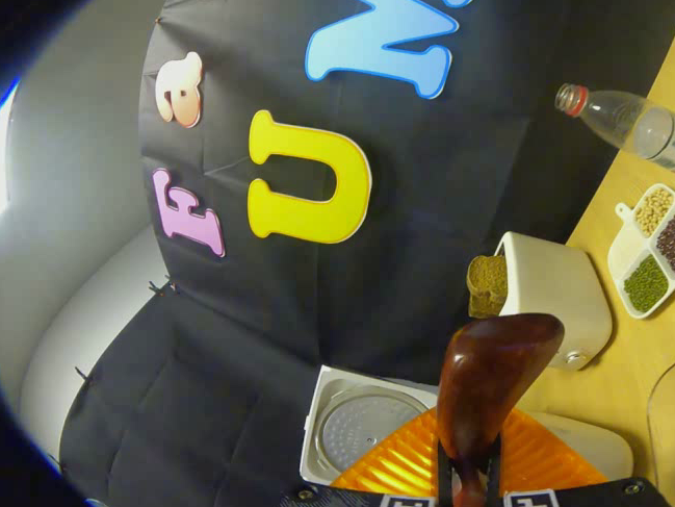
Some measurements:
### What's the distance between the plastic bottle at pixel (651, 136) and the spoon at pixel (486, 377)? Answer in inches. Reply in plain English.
The distance separating the plastic bottle at pixel (651, 136) and the spoon at pixel (486, 377) is roughly 10.1 inches.

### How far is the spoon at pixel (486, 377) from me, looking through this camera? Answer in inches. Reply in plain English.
The spoon at pixel (486, 377) has a depth from the camera of 2.9 inches.

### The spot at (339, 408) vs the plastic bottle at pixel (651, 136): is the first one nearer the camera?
Nope

